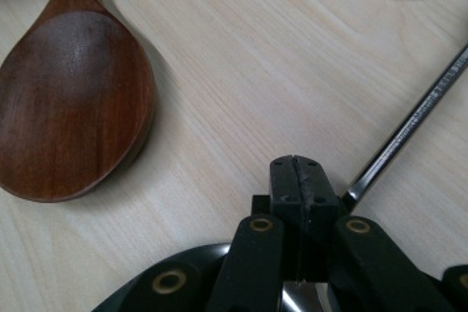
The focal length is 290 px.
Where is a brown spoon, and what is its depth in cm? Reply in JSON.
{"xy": [71, 106], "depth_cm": 12.5}
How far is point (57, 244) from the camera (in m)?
0.117
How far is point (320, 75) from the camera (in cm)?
13.2
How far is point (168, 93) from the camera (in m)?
0.135
